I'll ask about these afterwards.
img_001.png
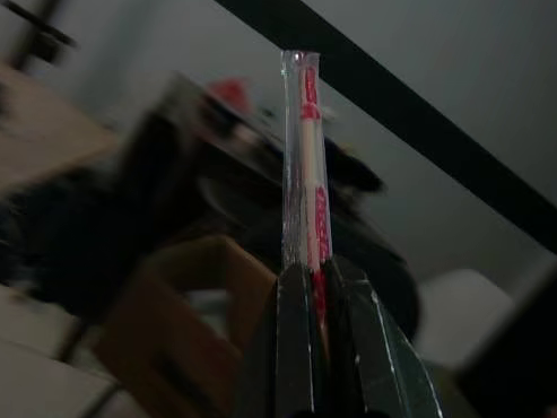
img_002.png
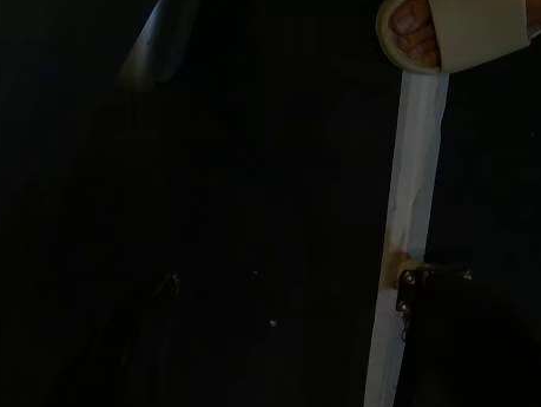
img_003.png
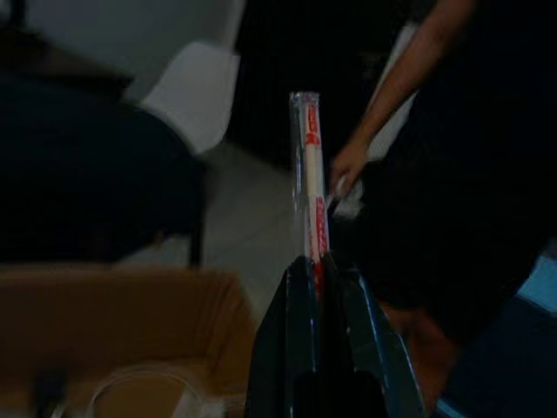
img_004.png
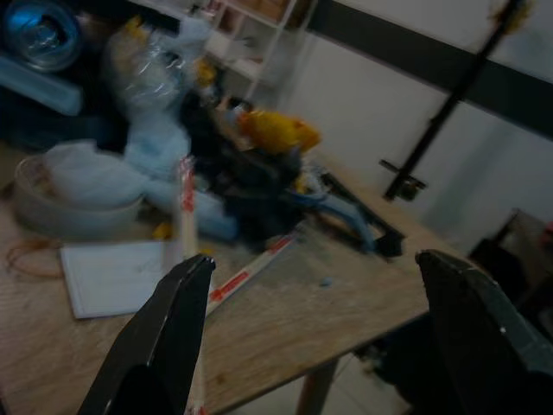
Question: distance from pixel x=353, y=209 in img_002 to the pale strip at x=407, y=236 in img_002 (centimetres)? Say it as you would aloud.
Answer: Eight centimetres.

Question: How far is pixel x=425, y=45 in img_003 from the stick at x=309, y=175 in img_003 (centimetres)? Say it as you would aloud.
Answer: Sixty-three centimetres.

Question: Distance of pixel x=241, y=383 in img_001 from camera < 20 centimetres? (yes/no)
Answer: Yes.

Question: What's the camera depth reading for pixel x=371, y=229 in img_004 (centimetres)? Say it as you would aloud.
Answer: Forty-five centimetres.

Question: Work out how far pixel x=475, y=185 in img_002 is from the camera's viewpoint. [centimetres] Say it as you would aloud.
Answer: Fifty-eight centimetres.

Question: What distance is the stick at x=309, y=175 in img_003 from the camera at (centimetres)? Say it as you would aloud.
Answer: Thirteen centimetres.

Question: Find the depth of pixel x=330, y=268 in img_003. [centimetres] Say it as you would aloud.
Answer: Ten centimetres.

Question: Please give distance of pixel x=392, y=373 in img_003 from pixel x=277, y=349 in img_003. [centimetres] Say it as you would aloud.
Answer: Two centimetres.

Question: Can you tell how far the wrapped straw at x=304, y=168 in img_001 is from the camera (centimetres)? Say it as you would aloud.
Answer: Thirteen centimetres.

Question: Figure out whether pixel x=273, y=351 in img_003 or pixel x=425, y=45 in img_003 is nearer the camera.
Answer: Pixel x=273, y=351 in img_003.

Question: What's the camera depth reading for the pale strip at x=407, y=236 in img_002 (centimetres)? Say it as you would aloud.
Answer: Sixty centimetres.

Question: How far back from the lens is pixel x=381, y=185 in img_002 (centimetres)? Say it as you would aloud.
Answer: Fifty-eight centimetres.

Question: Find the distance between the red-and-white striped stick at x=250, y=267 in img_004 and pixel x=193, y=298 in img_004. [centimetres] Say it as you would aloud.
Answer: Twenty-four centimetres.

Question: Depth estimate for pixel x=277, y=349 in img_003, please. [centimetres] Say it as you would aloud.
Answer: Seven centimetres.

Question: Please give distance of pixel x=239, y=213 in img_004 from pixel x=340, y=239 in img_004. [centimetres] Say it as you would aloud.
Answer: Seventeen centimetres.

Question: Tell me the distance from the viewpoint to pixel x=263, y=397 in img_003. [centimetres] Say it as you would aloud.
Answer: Six centimetres.

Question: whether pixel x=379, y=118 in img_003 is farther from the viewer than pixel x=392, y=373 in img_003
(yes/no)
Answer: Yes.

